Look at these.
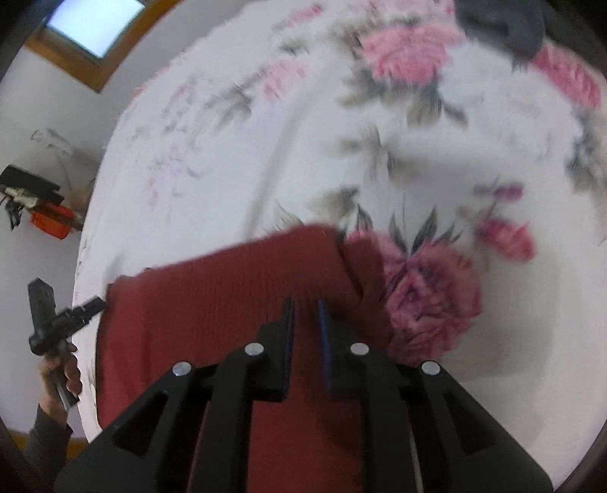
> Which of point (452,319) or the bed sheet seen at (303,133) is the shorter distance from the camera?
Point (452,319)
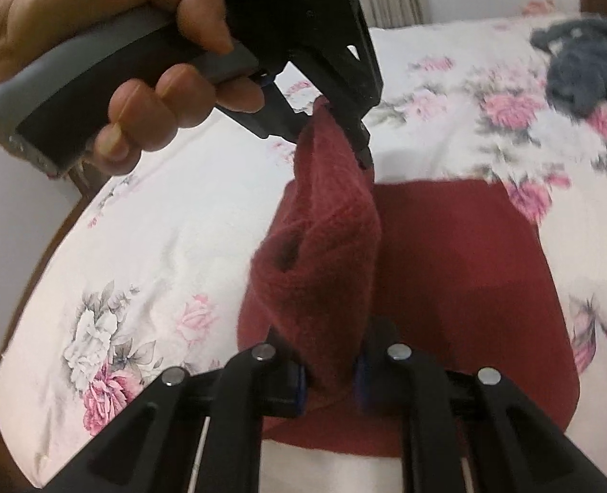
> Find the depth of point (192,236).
Roughly 0.381 m
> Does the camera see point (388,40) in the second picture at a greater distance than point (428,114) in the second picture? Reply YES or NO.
YES
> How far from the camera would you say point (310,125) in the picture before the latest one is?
Roughly 0.196 m
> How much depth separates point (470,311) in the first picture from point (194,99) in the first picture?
Roughly 0.288 m
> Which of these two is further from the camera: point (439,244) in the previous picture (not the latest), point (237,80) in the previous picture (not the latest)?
Point (237,80) in the previous picture (not the latest)
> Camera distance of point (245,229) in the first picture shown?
Roughly 0.202 m
